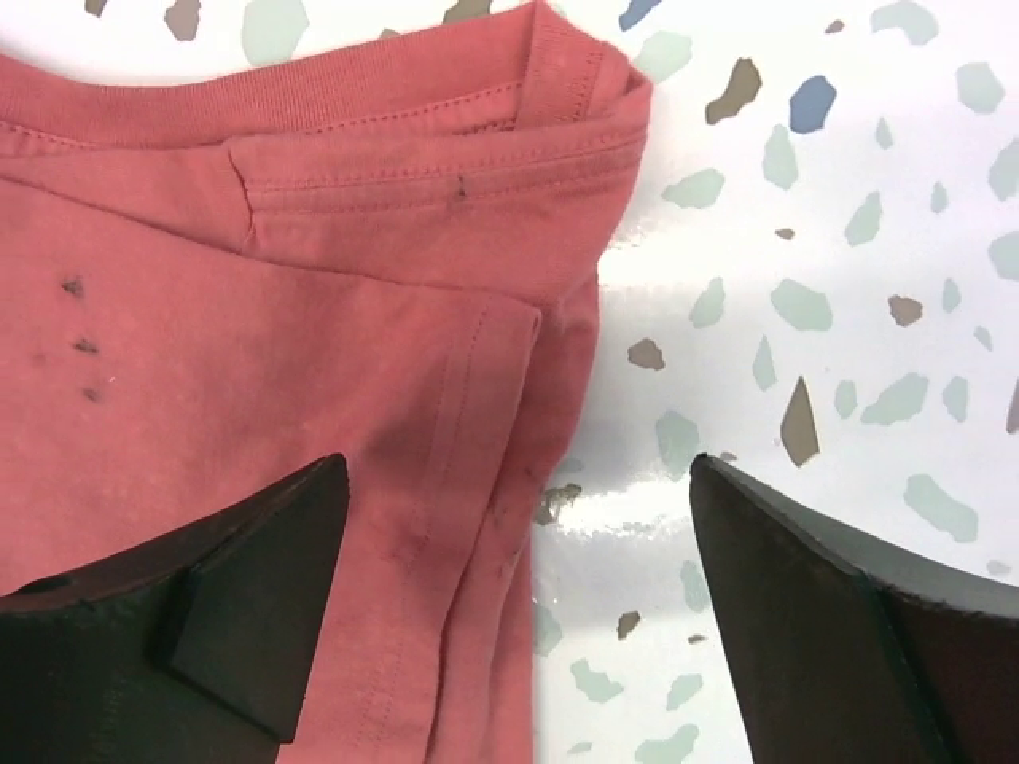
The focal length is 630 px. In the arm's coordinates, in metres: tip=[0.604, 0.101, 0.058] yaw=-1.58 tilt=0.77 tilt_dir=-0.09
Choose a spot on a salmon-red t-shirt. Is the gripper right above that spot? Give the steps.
Salmon-red t-shirt: pixel (274, 269)
Spot straight below the gripper: (511, 447)
Gap right in the image ~ -0.063 m
Gap up in the image ~ 0.048 m
Image right, in the arm's axes = (cos(yaw), sin(yaw)) = (cos(-1.58), sin(-1.58)) = (-0.009, -1.000)
Image up, in the arm's axes = (-sin(yaw), cos(yaw)) = (1.000, -0.009)
Move = gap right * image right + gap up * image up = -0.063 * (-0.009, -1.000) + 0.048 * (1.000, -0.009) = (0.049, 0.063) m
Target = tip + move = (0.604, 0.101) + (0.049, 0.063) = (0.653, 0.164) m
Length of the move = sqrt(0.049**2 + 0.063**2) = 0.080 m
Lined up (within 0.02 m)? 0.080 >= 0.02, so no
